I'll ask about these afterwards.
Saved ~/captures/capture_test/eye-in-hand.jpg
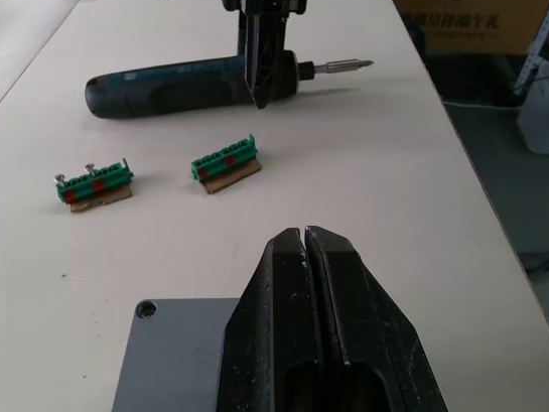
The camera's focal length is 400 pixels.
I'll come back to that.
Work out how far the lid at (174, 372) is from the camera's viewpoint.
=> 13 centimetres
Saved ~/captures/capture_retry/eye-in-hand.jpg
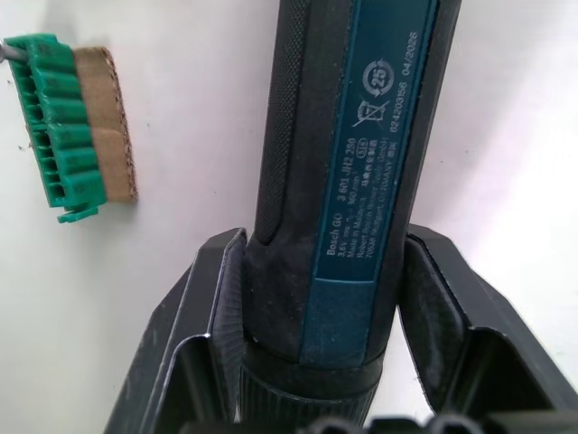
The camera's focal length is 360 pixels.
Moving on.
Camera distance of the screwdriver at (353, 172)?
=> 7 centimetres
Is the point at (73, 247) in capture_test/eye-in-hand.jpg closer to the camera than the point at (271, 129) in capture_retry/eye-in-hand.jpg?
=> no
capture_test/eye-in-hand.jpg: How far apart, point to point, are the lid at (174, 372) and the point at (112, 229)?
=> 15 centimetres
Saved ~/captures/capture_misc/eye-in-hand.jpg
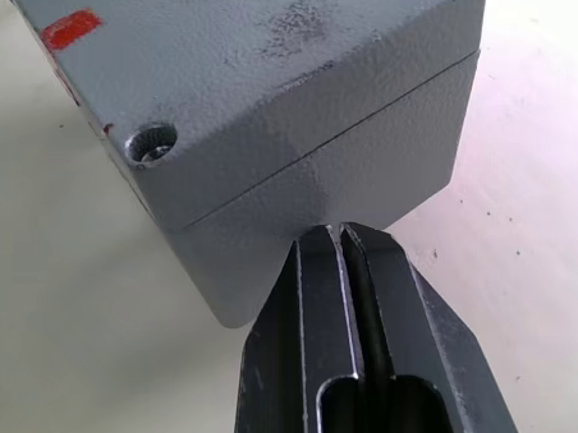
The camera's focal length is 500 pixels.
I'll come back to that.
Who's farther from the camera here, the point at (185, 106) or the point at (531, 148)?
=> the point at (531, 148)
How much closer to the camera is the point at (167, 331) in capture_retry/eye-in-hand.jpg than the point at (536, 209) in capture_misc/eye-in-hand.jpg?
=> 8 centimetres
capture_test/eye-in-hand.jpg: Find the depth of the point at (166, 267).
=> 23 centimetres
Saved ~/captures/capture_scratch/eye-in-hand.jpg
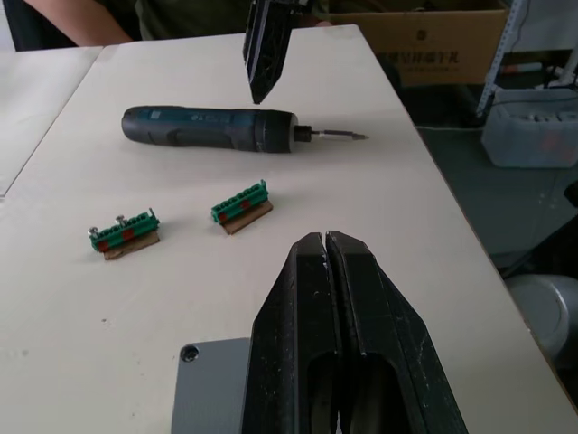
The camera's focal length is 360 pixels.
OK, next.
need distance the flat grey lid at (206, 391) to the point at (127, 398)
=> 9 centimetres
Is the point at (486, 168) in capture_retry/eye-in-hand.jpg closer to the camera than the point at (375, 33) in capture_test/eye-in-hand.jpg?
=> yes
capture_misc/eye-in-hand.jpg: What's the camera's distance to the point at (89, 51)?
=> 9 centimetres
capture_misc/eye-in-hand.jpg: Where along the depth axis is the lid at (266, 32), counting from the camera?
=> 8 centimetres
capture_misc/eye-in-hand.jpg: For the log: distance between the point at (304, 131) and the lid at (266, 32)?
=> 2 centimetres
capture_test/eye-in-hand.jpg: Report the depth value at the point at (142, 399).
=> 12 centimetres
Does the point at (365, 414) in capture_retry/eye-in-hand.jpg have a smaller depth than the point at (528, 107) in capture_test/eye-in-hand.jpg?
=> yes
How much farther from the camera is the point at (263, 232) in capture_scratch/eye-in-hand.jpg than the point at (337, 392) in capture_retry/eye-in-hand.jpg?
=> 19 centimetres
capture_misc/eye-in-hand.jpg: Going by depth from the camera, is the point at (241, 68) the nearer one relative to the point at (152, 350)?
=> yes
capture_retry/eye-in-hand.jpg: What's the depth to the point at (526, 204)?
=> 10 centimetres
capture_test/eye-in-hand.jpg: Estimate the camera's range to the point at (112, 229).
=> 25 centimetres
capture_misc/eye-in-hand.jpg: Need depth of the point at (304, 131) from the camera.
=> 8 centimetres
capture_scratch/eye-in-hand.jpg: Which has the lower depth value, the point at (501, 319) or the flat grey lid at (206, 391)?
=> the flat grey lid at (206, 391)
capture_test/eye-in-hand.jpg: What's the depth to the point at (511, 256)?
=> 22 centimetres
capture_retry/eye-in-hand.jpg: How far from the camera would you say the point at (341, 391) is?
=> 8 centimetres
